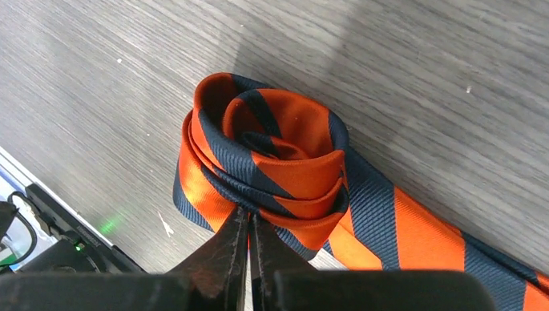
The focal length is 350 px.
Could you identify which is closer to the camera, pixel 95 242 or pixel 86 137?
pixel 86 137

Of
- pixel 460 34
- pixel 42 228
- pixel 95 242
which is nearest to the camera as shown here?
pixel 460 34

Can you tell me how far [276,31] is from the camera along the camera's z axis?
13.3cm

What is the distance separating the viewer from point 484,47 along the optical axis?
0.103 metres

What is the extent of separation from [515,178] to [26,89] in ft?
1.054

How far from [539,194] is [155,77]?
171 mm

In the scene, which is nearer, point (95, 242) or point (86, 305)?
point (86, 305)

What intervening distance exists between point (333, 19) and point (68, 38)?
6.65 inches

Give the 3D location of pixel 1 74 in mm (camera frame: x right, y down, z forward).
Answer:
(-229, -68, 279)

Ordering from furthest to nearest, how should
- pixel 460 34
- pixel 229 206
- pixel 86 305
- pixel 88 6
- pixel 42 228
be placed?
pixel 42 228, pixel 88 6, pixel 229 206, pixel 460 34, pixel 86 305

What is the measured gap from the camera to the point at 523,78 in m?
0.101

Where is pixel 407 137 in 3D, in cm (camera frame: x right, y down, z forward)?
(4.7, -0.6, 12.7)

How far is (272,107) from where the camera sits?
5.24 inches

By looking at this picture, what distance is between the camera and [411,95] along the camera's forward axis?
0.119 metres

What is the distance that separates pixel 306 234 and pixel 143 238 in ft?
0.708

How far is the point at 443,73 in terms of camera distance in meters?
0.111

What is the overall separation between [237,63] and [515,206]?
0.116 metres

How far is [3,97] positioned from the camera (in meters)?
0.301

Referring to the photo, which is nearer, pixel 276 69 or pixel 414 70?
pixel 414 70

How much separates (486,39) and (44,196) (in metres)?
0.416

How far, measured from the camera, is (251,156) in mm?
109

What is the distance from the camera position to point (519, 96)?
104mm

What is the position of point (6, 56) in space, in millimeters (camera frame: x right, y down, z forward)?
(-207, -77, 258)
